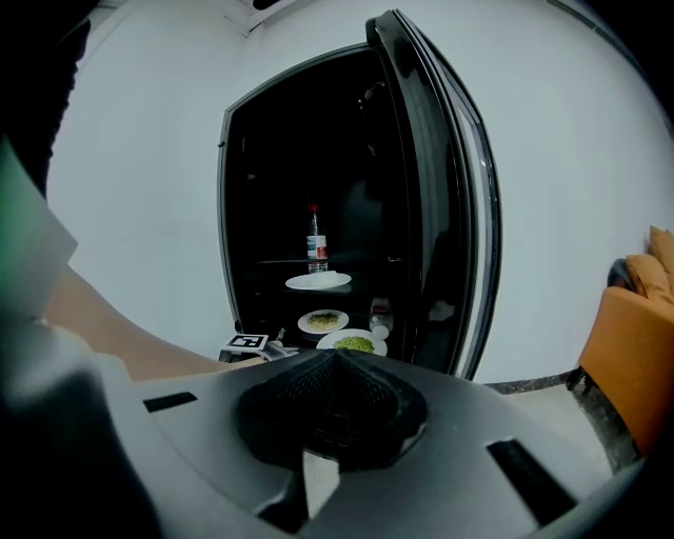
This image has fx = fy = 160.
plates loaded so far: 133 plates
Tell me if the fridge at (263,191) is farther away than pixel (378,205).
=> No
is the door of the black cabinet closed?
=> no, it's open
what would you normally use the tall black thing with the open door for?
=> it looks like a fridge, so it's for keeping food and drinks cold.
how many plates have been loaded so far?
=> 133 plates
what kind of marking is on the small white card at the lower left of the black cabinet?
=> it has a black and white blocky square marker printed on it.
